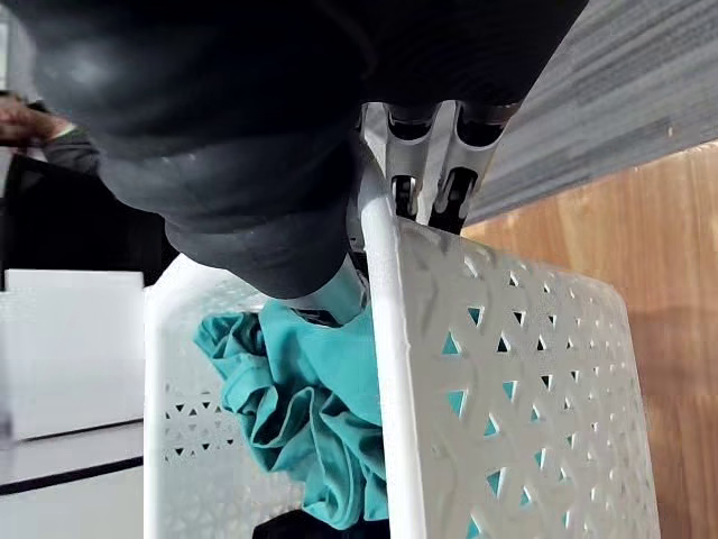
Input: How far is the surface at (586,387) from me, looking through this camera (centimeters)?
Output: I'd say 13.0 centimeters.
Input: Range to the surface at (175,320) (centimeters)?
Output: 24.0 centimeters from the camera.
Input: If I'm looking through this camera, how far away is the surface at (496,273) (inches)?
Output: Maybe 4.1 inches.
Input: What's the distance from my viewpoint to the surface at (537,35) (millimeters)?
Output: Roughly 66 millimeters from the viewpoint.
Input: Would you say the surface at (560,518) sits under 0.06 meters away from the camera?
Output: nope
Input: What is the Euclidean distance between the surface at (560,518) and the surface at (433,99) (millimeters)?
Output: 119 millimeters or so.
